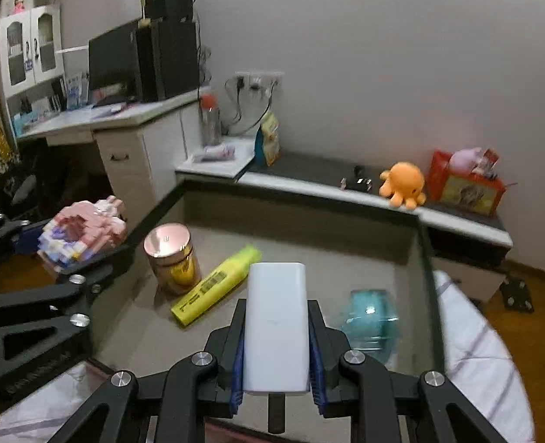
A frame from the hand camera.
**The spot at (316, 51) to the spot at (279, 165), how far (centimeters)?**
54.7 centimeters

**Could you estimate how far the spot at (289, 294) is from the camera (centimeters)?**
9.0 centimeters

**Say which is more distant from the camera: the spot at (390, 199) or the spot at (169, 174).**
the spot at (169, 174)

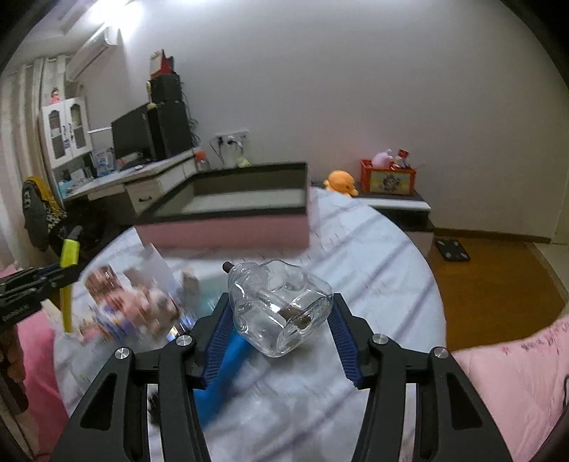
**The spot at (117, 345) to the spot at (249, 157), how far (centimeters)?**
144.5 centimeters

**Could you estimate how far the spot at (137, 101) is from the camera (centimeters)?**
124.7 centimeters

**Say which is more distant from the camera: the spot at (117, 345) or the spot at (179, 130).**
the spot at (179, 130)

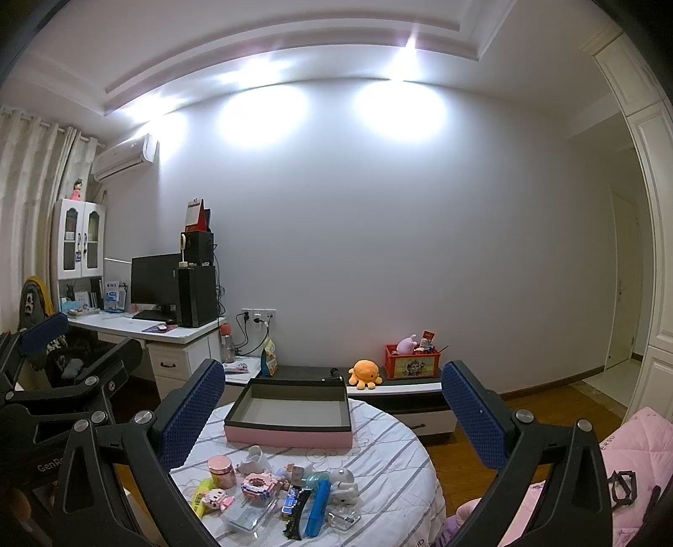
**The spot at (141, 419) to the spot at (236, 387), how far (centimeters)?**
145.2 centimeters

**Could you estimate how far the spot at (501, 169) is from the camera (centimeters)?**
152.2 centimeters

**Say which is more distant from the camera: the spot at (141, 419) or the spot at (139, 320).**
the spot at (139, 320)

